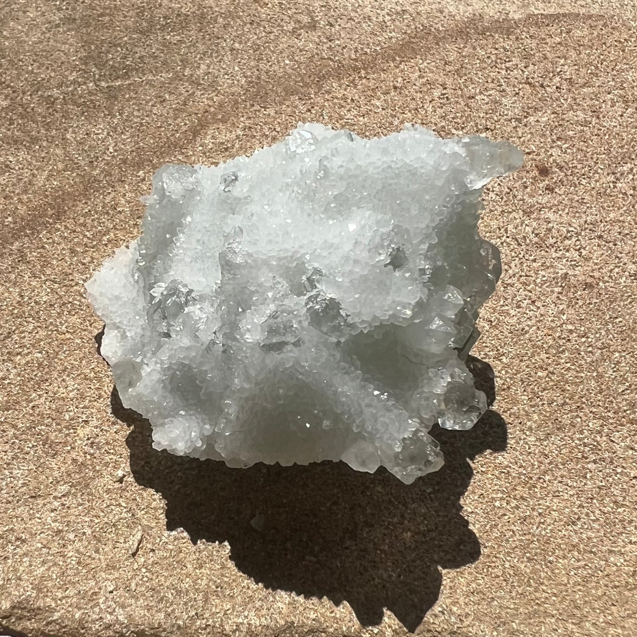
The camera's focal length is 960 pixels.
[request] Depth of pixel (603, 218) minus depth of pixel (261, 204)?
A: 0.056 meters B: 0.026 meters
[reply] A: 0.056 meters
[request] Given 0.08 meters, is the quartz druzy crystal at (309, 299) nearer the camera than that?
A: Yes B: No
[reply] B: No
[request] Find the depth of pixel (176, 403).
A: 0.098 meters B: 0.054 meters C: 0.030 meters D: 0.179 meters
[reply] D: 0.179 meters
